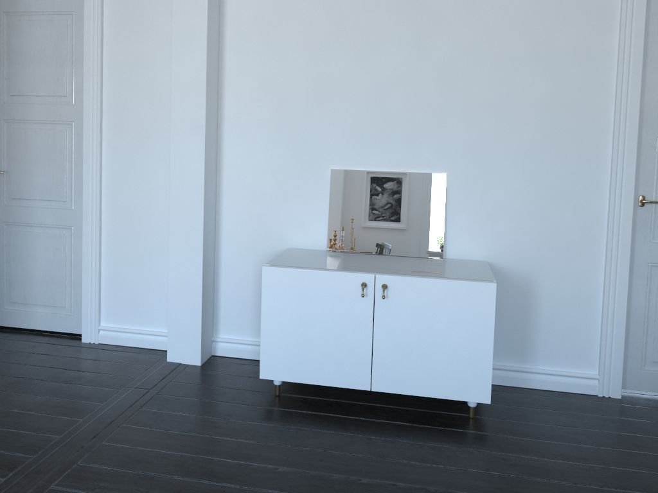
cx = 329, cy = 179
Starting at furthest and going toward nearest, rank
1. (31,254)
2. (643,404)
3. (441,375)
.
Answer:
(31,254), (643,404), (441,375)

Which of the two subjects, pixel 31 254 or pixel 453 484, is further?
pixel 31 254

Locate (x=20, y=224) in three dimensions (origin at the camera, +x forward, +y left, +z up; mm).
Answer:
(3960, 2161, -321)

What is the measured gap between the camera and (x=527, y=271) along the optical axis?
3.30 m

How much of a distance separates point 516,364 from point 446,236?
2.80 feet

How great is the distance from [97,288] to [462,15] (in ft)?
9.56

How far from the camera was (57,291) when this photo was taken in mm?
3931

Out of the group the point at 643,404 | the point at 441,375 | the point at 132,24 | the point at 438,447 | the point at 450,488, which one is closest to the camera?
the point at 450,488

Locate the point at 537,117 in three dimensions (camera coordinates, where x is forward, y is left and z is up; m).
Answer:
(3.24, -1.20, 0.36)

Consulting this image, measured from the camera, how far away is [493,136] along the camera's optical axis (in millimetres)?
3293

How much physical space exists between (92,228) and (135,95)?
3.05 feet

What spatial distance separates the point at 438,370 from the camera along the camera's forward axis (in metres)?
2.86

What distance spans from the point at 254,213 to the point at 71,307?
1.51m

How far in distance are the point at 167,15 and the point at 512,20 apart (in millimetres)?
2124

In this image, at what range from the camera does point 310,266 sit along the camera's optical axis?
287 inches

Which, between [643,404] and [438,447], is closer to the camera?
[438,447]

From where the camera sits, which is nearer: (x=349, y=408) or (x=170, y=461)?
(x=170, y=461)

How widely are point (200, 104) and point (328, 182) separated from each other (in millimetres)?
909

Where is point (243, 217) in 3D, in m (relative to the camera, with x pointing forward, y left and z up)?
(3.60, 0.54, -0.25)

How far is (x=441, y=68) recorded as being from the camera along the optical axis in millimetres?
3327

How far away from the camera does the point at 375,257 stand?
811 cm

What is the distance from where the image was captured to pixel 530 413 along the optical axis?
118 inches

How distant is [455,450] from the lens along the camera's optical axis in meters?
2.60
